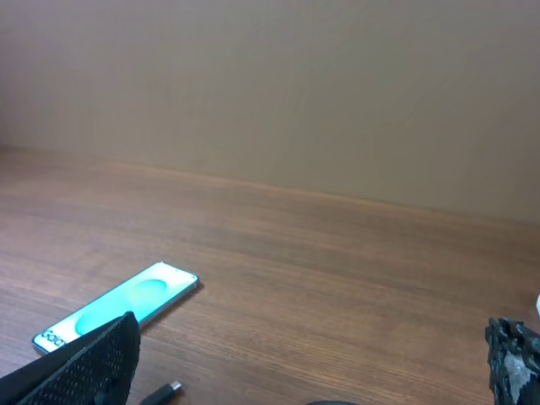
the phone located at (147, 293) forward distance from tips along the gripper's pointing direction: 23.6 cm
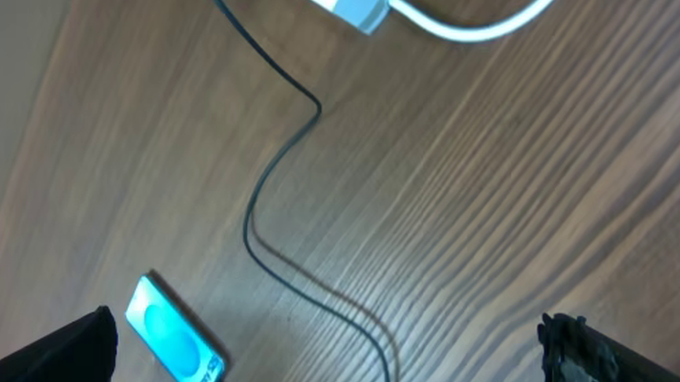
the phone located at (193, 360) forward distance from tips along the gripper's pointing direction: 26.8 cm
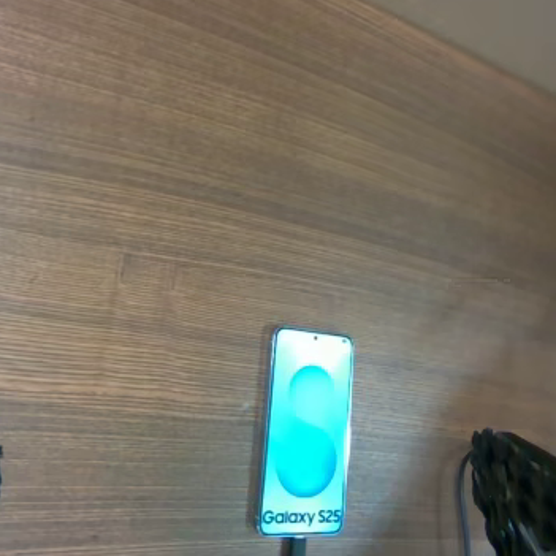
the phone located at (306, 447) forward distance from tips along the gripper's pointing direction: 21.0 cm
